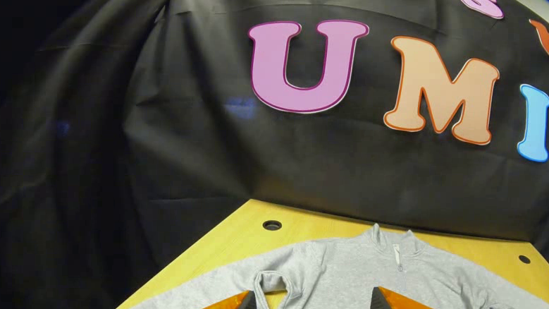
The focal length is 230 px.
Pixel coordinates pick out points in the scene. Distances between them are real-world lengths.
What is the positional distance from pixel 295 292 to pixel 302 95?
50.3cm

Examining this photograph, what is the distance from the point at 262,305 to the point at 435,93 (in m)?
0.627

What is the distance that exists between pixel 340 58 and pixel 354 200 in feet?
1.414

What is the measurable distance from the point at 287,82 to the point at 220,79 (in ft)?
0.687

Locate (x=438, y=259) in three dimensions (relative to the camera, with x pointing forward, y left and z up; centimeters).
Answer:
(35.8, -37.0, -25.8)

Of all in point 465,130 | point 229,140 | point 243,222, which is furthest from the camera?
point 229,140

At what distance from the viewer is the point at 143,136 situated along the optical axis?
65.7 cm

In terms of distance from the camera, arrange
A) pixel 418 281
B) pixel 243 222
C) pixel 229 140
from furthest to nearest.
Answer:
pixel 229 140
pixel 243 222
pixel 418 281

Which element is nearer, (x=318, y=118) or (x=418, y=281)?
(x=418, y=281)

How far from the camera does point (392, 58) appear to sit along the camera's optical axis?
451 mm

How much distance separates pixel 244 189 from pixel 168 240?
0.376 meters

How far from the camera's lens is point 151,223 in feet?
2.302

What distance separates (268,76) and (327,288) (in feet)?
1.930

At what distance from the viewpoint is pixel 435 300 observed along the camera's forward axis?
0.803 ft

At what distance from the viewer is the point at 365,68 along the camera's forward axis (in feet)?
1.589

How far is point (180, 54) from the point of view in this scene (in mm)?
622

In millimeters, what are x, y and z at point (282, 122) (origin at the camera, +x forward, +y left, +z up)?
(612, -21, 100)

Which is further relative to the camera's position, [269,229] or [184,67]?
[184,67]

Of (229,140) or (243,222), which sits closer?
(243,222)

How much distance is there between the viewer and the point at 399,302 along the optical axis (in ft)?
0.276

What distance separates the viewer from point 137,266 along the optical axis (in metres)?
0.622

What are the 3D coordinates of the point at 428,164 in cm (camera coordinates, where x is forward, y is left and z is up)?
(47.8, -38.6, -1.1)

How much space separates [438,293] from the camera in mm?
263
